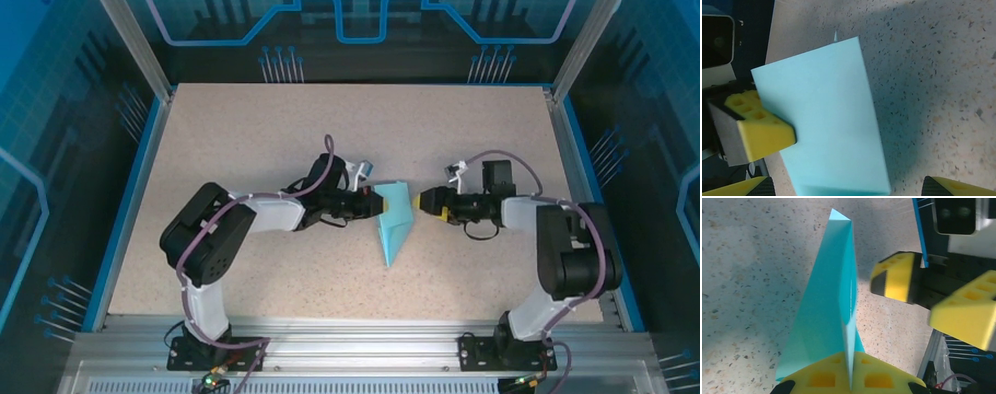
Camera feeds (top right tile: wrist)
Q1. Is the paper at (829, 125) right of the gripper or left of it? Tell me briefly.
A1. From what I can see, left.

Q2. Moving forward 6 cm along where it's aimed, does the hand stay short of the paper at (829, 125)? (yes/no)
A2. No

